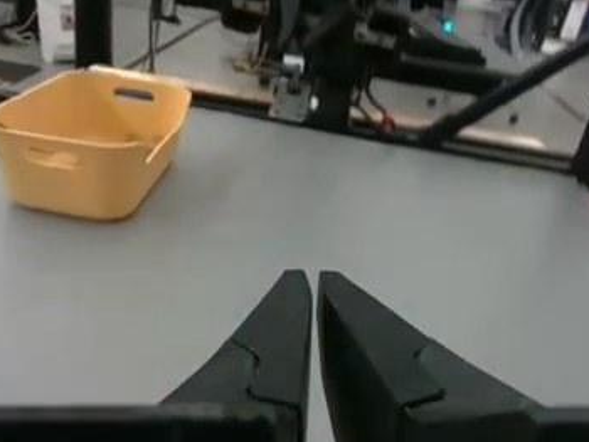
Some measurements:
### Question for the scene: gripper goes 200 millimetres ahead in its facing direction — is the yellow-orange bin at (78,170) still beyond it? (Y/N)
Y

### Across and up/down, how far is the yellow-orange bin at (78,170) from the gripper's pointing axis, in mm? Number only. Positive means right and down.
(-165, 77)

